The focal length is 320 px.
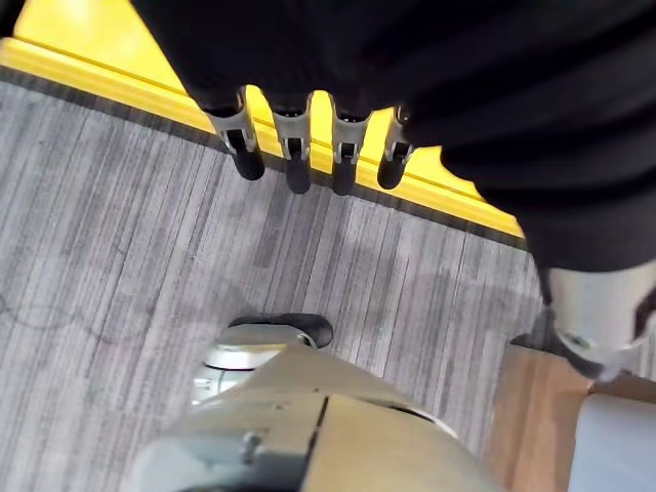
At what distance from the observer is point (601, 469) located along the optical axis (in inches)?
18.10

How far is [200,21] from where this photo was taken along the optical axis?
0.065m

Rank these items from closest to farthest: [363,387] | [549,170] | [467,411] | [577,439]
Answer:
[549,170]
[363,387]
[577,439]
[467,411]

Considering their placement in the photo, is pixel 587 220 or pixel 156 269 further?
pixel 156 269

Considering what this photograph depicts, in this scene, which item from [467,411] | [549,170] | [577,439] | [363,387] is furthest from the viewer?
[467,411]

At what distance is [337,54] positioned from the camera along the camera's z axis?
0.064m

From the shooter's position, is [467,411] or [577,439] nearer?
[577,439]

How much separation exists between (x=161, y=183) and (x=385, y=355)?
514mm

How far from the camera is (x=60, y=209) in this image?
53.4 centimetres

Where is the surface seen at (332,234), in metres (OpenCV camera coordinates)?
(-0.004, -0.057, 0.612)

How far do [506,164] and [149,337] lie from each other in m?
0.615

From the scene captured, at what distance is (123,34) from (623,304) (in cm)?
51.7

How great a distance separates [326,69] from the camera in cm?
6.9

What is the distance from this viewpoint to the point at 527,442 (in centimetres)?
60.1

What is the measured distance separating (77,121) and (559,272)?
0.717m

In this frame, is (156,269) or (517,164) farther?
(156,269)

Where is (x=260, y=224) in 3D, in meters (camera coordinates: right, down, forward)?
(-0.136, -0.072, 0.589)

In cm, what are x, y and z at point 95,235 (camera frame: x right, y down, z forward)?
(-40.1, -4.8, 54.2)

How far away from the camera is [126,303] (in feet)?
1.790

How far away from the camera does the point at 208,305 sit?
568mm

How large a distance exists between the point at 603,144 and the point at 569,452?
0.656 meters

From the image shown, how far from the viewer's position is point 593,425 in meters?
0.490

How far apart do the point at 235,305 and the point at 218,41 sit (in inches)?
21.42
